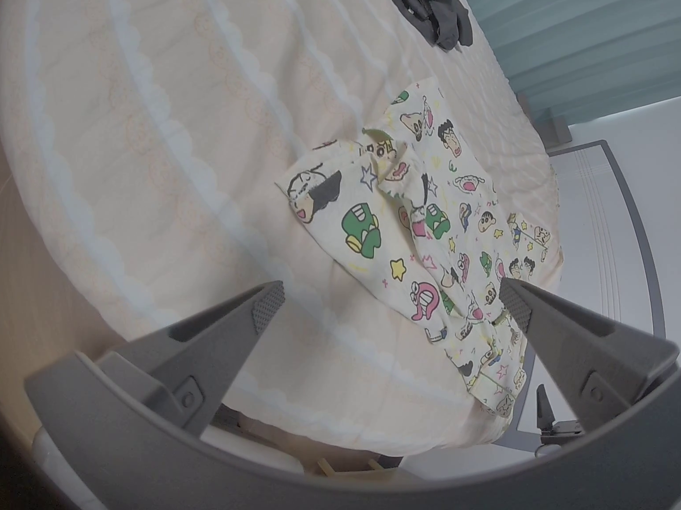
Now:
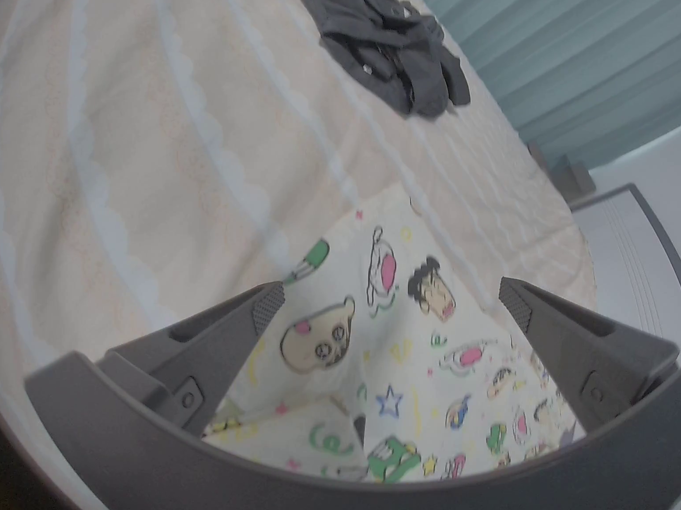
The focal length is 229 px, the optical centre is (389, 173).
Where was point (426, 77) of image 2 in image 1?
[447, 21]
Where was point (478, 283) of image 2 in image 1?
[472, 153]
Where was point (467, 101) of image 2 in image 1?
[470, 43]
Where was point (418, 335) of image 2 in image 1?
[442, 158]
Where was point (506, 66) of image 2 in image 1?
[505, 20]
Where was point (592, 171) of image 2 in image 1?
[571, 126]
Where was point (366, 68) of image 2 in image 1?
[410, 10]
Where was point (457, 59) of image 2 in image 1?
[466, 10]
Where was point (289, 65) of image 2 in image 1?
[375, 3]
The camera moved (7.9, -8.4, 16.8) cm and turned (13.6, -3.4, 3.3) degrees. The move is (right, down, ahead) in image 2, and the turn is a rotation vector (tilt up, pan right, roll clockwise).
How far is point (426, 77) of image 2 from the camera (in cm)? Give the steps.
Match in image 1: (447, 21)
Lens distortion: too large to triangulate
Depth by eye ≈ 29.8 cm
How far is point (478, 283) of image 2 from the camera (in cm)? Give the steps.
Match in image 1: (472, 153)
Lens distortion: too large to triangulate
Depth by eye ≈ 25.7 cm
